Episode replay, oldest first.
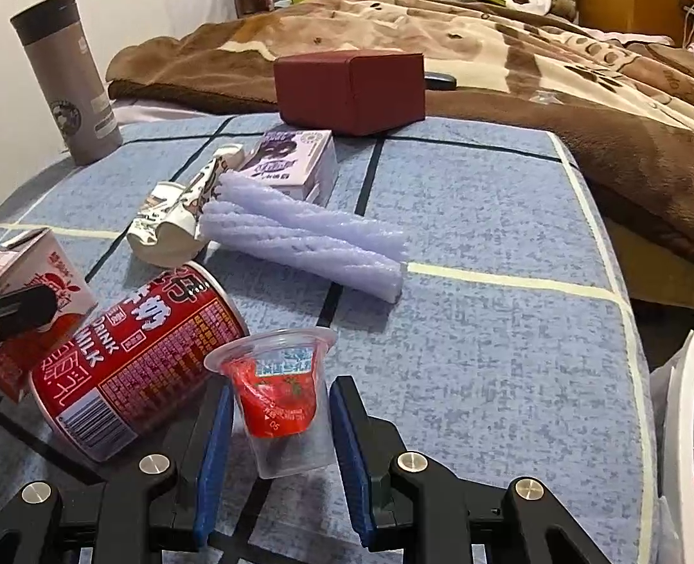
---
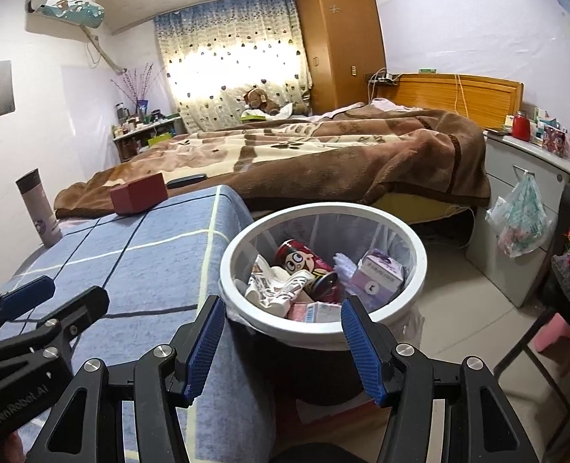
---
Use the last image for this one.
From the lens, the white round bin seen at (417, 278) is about 21.9 cm away.
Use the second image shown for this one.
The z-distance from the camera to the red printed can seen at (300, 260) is 33.9 cm.
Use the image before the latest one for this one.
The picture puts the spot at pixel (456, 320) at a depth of 18.1 cm.
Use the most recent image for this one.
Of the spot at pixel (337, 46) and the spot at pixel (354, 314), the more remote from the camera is the spot at pixel (337, 46).
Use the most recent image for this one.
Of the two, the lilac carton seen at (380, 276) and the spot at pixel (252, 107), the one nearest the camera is the lilac carton seen at (380, 276).
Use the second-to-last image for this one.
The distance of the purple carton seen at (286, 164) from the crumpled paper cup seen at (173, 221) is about 7.4 cm.
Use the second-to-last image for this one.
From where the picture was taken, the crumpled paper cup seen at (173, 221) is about 19.1 cm away.
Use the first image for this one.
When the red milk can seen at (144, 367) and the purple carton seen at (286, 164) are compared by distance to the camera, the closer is the red milk can.
